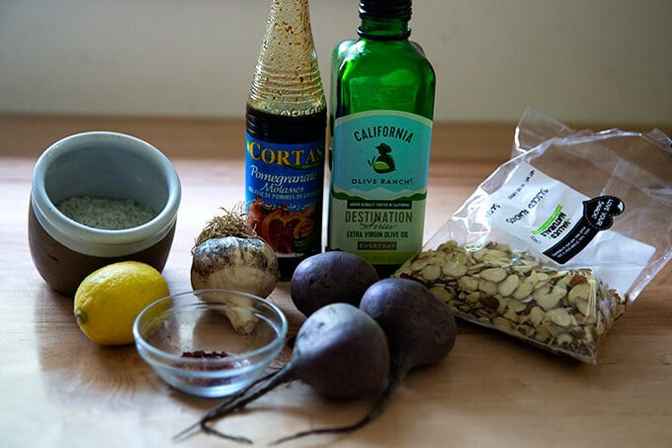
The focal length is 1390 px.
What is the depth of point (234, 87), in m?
1.244
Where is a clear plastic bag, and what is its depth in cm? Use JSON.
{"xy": [555, 236], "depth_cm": 97.5}
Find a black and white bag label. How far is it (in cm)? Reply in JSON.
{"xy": [566, 224], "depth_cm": 98.3}
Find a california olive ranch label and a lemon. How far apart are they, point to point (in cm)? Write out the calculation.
California olive ranch label: pixel (379, 184), depth ≈ 96.2 cm
Lemon: pixel (117, 300), depth ≈ 88.1 cm
Offset in the image plane ≈ 18.5 cm
Depth offset = 96.2 - 88.1 = 8.1 cm
Straight-line distance = √(offset in the image plane² + depth offset²) = √(18.5² + 8.1²) = 20.2 cm
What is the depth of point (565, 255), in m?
0.961
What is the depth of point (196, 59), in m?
1.229
